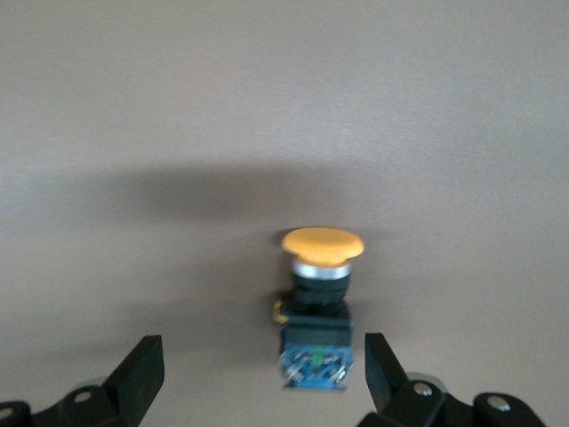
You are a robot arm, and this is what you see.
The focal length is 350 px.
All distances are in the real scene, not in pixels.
[request] How far would I have to move to get from the spot at pixel (310, 25) to the spot at pixel (134, 379) in a straight line? Tell me briefly.
[reply] About 7.1 inches apart.
[request] How far would I have to move to get from the spot at pixel (176, 169) to the spot at pixel (36, 411) in a straight line? Tell me briefly.
[reply] About 6.8 inches apart.
[request] How far would I have to move to get from the spot at pixel (462, 104) to the spot at pixel (32, 234) in a straight line? Tell me briefly.
[reply] About 9.8 inches apart.
[request] For the spot at pixel (134, 379) and the spot at pixel (462, 104), whose distance to the camera is larger? Answer in a sentence.
[reply] The spot at pixel (462, 104) sits farther back.
[request] Which one is deeper in the image, the spot at pixel (310, 25) or the spot at pixel (36, 411)? Answer in a sentence.
[reply] The more distant is the spot at pixel (36, 411).
[request] Where along the depth axis is the spot at pixel (176, 169), counting from the camera? Tell me briefly.
[reply] About 7.4 inches.
[request] Check: the spot at pixel (319, 375) nearer than 4 inches to camera? True or false?
[reply] False
